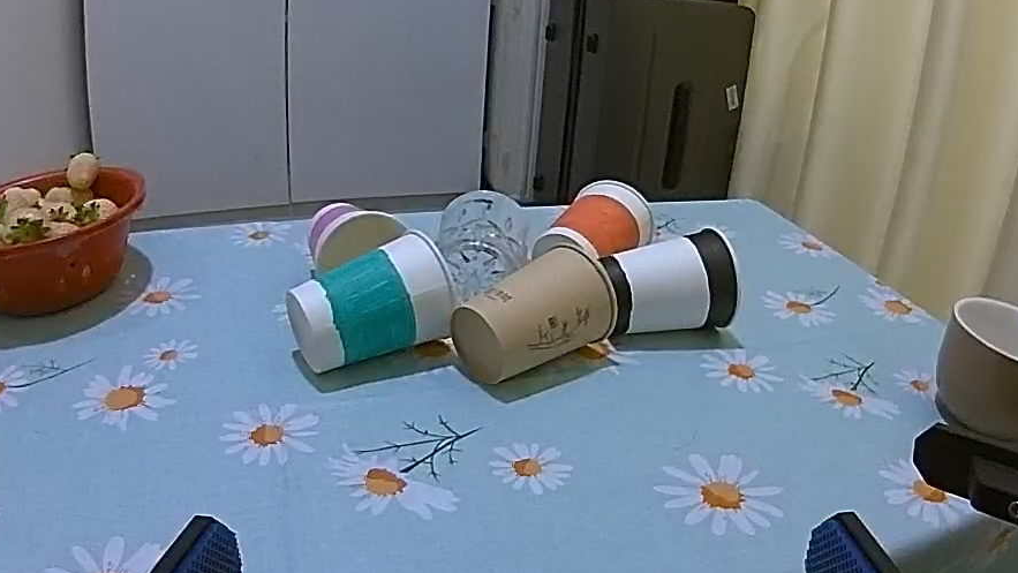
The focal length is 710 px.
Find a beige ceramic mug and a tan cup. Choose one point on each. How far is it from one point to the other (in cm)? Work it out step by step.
Beige ceramic mug: at (995, 389), depth ~ 38.2 cm
Tan cup: at (553, 306), depth ~ 42.6 cm
Difference in the image plane ~ 28.6 cm
Depth difference = 42.6 - 38.2 = 4.4 cm
Straight-line distance = sqrt(difference in the image plane**2 + depth difference**2) = sqrt(28.6**2 + 4.4**2) = 28.9 cm
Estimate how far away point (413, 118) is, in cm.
172.9
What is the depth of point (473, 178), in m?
1.863
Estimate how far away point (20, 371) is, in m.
0.390
